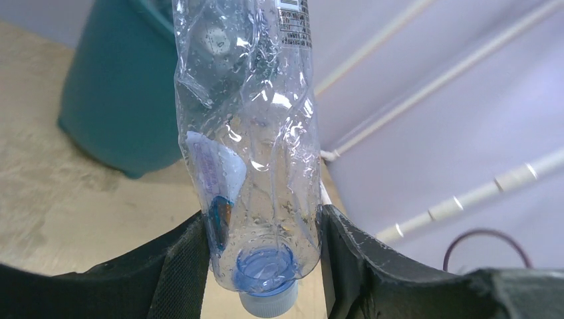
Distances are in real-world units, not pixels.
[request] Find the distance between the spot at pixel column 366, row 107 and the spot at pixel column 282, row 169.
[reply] Going straight from the spot at pixel column 366, row 107 to the spot at pixel column 282, row 169 covers 37.4 in.
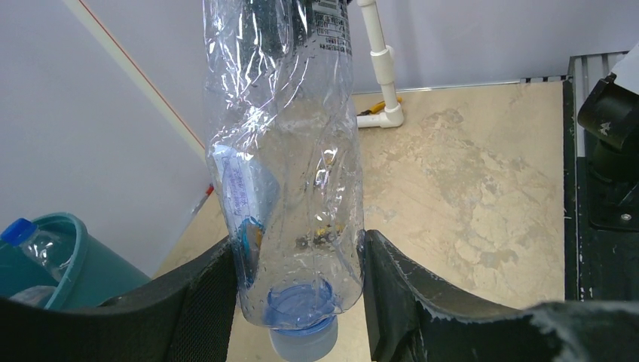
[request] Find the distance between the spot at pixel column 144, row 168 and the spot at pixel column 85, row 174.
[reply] Going straight from the spot at pixel column 144, row 168 to the spot at pixel column 85, row 174 covers 4.3 in.
